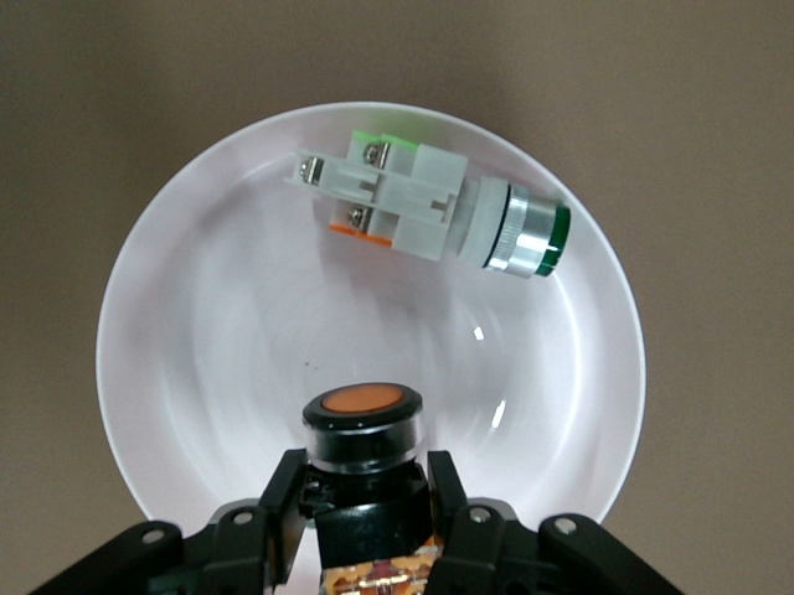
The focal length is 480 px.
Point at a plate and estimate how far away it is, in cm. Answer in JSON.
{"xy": [187, 322], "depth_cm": 17.6}
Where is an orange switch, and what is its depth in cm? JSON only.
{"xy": [364, 435], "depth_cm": 12.6}
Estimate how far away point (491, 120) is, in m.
0.163
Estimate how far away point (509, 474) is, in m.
0.177
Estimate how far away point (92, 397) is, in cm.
18.6
